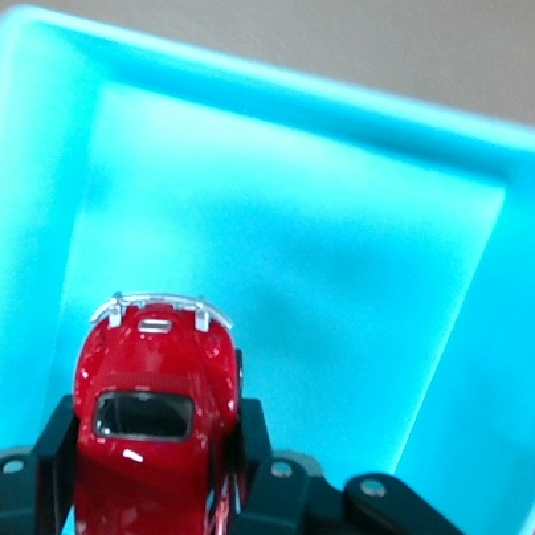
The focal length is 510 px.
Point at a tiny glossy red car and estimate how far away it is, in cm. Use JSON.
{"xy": [158, 364], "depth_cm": 12.9}
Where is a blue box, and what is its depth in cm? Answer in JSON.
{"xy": [408, 258], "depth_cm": 27.6}
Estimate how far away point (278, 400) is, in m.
0.30
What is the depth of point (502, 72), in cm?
25.1
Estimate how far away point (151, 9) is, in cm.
26.4
